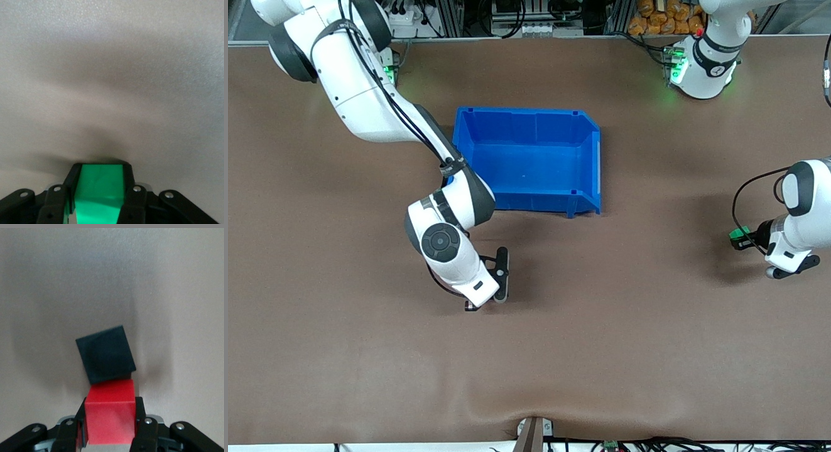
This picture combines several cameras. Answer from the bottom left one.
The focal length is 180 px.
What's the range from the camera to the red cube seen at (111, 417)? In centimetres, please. 11.8cm
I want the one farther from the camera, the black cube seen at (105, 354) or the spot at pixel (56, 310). the spot at pixel (56, 310)
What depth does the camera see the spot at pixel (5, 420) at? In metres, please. 0.168m
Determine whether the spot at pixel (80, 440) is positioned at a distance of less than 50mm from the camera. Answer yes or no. no
